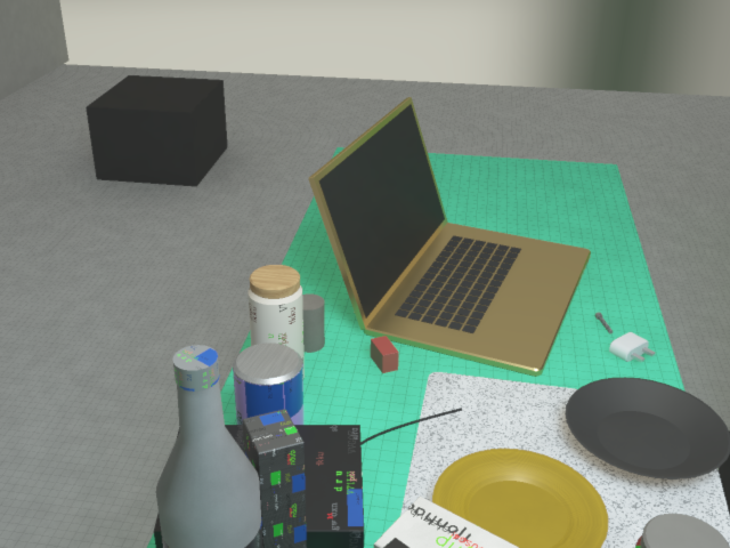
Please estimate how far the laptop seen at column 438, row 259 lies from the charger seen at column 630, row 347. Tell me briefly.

~12.9 inches

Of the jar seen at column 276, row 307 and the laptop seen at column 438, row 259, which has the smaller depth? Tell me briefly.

Should be the jar.

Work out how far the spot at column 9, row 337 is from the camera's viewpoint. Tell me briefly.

Somewhere near 107.3 inches.

